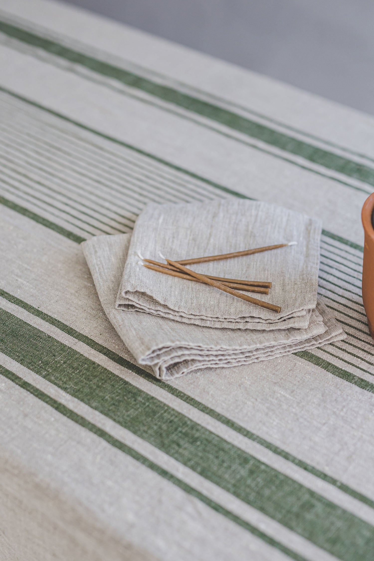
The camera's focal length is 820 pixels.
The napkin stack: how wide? 20.2 cm
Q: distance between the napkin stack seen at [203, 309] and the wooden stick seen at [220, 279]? 4.2 cm
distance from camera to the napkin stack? 73.7 cm
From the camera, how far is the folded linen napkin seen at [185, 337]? 70.6 cm
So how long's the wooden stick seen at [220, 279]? 12.1 cm
